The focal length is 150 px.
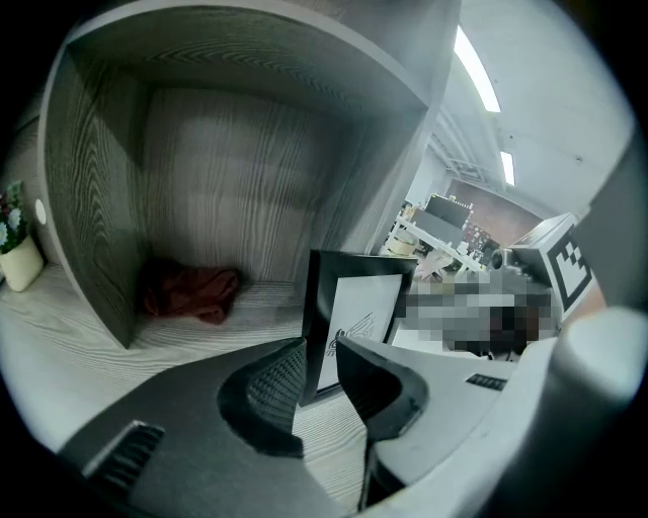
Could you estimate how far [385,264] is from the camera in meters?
0.118

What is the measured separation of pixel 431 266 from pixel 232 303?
2790 mm

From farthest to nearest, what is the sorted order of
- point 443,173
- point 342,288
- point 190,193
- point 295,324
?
1. point 443,173
2. point 295,324
3. point 190,193
4. point 342,288

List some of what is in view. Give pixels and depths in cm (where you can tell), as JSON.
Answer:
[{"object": "small potted plant", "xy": [18, 258]}, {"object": "wood-grain shelf", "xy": [92, 349]}, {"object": "red cloth", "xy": [190, 292], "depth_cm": 15.9}]

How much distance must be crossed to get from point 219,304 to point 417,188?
455.3cm

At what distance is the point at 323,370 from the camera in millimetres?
108

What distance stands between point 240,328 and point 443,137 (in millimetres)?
4428

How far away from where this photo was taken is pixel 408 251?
256.0 centimetres

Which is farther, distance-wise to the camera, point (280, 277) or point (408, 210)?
point (408, 210)

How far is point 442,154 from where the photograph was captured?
9.228 ft

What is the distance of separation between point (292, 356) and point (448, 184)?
573.0 centimetres

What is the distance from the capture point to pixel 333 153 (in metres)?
0.184

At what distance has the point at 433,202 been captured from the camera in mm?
1794

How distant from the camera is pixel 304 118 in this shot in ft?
0.483

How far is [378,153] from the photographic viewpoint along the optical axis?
11.5 centimetres

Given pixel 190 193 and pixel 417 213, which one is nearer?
pixel 190 193

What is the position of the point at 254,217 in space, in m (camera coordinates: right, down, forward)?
(-0.096, -0.059, 0.198)

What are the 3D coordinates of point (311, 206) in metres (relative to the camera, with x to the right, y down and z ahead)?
(-0.018, -0.078, 0.220)
